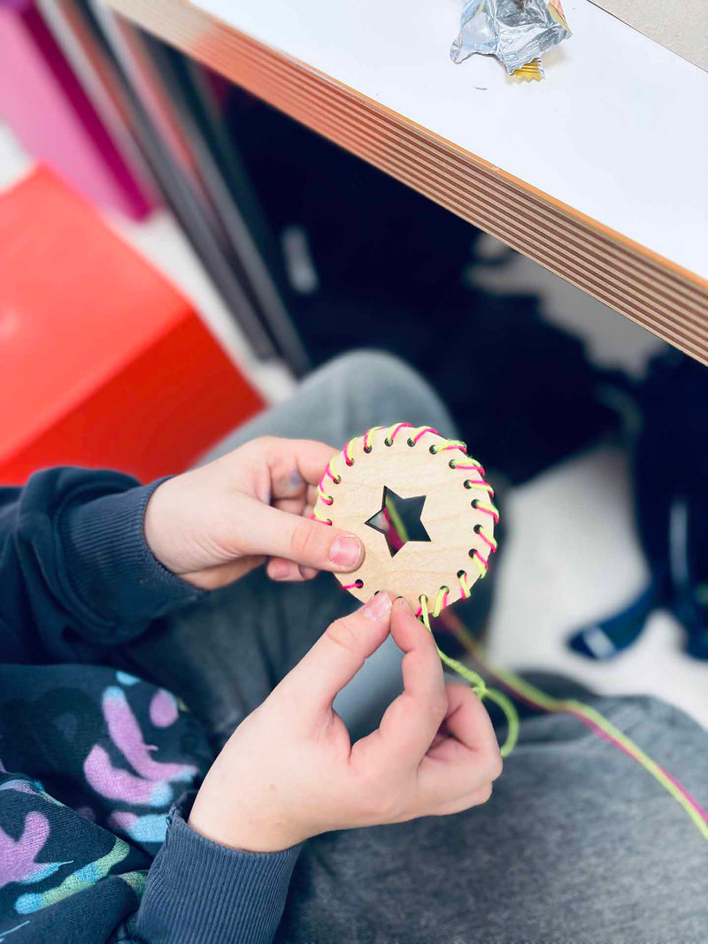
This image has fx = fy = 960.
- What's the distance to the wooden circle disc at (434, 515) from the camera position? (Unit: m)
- Around 0.392 m.
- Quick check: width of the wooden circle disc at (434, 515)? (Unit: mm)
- About 78 mm across.
